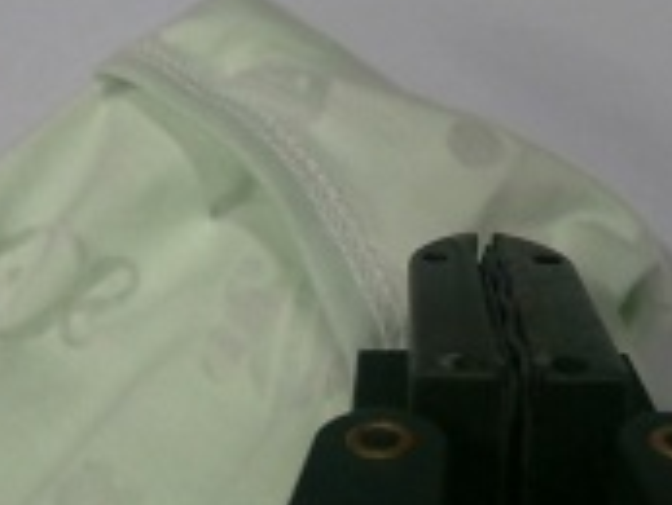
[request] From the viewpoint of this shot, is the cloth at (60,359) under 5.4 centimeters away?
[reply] No
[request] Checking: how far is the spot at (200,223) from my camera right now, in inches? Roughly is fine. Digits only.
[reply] 5
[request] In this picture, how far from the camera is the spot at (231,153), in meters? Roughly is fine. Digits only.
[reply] 0.12
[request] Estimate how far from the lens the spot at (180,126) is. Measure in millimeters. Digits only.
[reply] 123
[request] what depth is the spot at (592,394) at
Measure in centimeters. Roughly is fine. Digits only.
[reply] 7
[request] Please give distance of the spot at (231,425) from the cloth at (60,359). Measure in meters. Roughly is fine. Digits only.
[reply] 0.03
